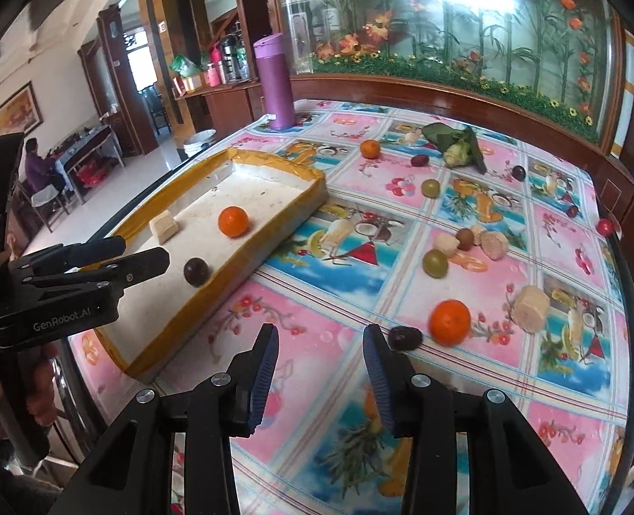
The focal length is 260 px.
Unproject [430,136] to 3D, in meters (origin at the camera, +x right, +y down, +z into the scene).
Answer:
(0.205, -0.221, 0.403)

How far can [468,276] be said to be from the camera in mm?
220

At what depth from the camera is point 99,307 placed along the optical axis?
0.090m

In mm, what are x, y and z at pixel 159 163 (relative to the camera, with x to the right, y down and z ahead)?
(-1897, -1138, 2568)

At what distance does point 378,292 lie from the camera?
0.726 ft

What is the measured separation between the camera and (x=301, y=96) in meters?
1.294

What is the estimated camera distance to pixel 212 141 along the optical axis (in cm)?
167.8

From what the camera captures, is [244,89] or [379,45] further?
[244,89]

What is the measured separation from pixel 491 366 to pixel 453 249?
114mm

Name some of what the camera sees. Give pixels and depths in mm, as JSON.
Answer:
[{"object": "dark date", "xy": [405, 338], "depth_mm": 174}]

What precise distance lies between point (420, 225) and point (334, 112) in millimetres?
413

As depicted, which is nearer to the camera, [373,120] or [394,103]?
[373,120]

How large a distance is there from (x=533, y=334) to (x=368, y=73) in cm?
134.2

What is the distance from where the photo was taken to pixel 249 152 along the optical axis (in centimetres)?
34.3

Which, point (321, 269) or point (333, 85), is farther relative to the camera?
point (333, 85)

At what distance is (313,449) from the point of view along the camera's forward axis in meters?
0.139

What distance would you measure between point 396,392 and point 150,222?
1.069 feet

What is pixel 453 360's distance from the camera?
170 mm
